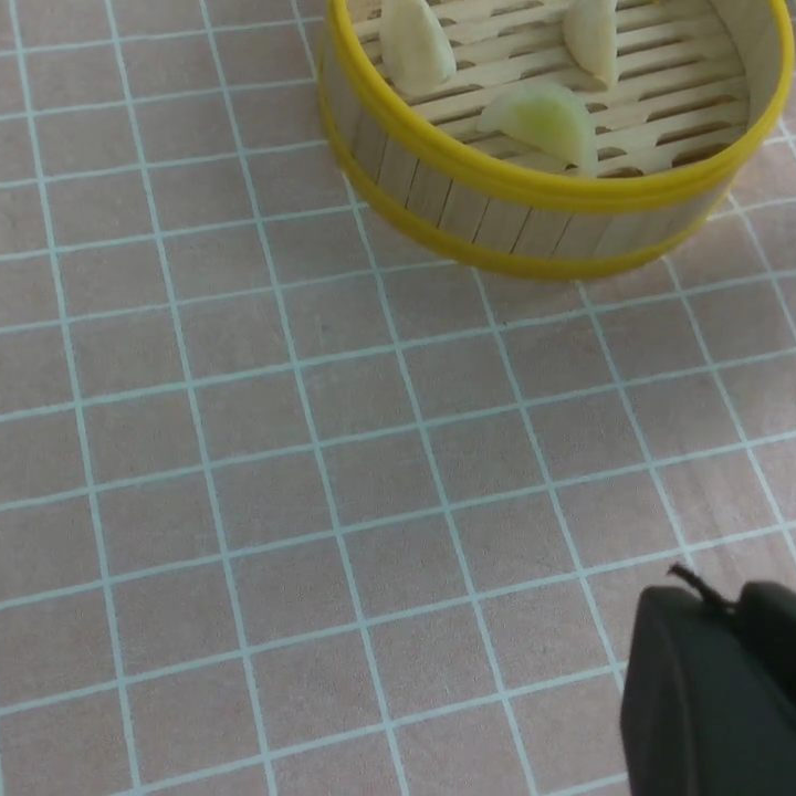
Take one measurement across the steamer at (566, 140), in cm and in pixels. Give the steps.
True span ~ 20.5 cm
Endpoints: (327, 140), (763, 140)
Apparent span = 763 - 327 = 436 px
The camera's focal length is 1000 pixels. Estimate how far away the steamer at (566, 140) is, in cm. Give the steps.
Distance = focal length * true span / apparent span = 1000 * 20.5 / 436 = 47.0 cm
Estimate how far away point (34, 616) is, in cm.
39.5
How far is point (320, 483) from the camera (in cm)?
43.3
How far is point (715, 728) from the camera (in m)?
0.089
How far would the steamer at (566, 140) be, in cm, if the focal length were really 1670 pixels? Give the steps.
Distance = focal length * true span / apparent span = 1670 * 20.5 / 436 = 78.5 cm
